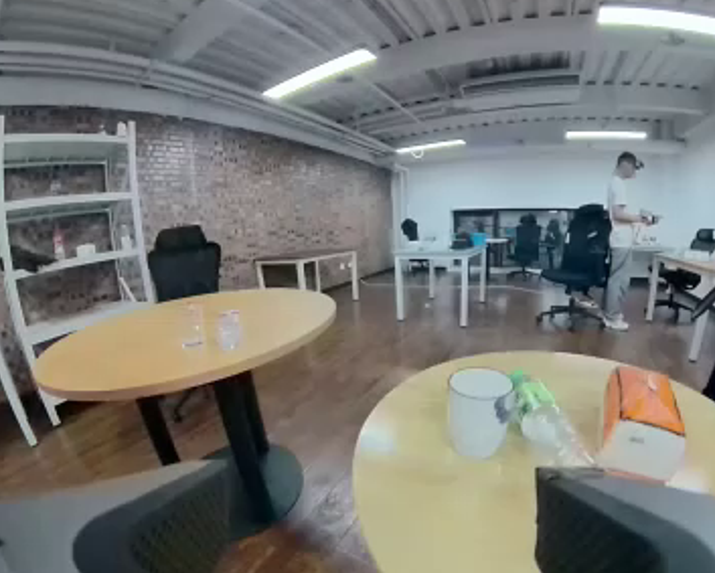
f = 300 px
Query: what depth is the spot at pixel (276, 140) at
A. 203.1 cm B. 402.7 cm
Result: B
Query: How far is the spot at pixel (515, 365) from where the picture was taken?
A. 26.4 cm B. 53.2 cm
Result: B
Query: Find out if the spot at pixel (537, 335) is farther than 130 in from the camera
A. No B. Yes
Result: A
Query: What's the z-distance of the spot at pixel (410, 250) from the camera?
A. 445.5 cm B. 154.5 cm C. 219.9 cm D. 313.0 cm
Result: D
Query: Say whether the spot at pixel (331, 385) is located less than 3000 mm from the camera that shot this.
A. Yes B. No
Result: A
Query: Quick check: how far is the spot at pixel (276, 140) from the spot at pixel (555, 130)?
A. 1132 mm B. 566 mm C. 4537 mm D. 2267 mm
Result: C
